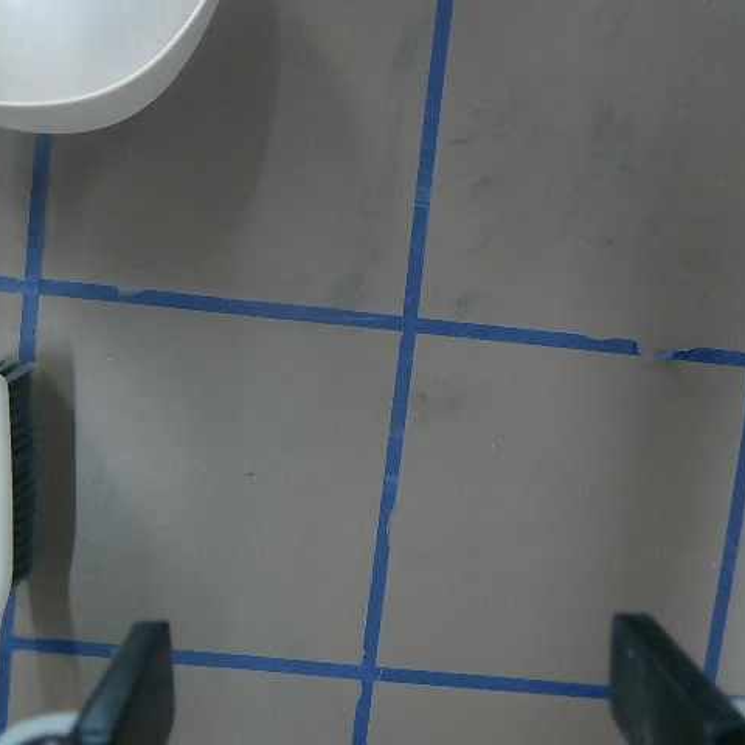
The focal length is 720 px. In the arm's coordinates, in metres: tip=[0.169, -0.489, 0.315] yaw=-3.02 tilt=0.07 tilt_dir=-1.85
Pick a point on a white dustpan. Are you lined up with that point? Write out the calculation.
White dustpan: pixel (31, 65)
Spot straight below the gripper: (341, 447)
Offset right in the picture ≈ -0.181 m
Offset up in the picture ≈ 0.237 m
Picture right, in the arm's axes = (cos(yaw), sin(yaw)) = (cos(-3.02), sin(-3.02)) = (-0.993, -0.121)
Picture up, in the arm's axes = (-sin(yaw), cos(yaw)) = (0.121, -0.993)
Move = offset right × picture right + offset up × picture up = -0.181 × (-0.993, -0.121) + 0.237 × (0.121, -0.993) = (0.208, -0.213) m
Target = tip + move = (0.169, -0.489) + (0.208, -0.213) = (0.377, -0.702) m
Length of the move = √(0.208² + (-0.213)²) = 0.298 m
Lined up (within 0.02 m)? 0.298 ≥ 0.02, so no
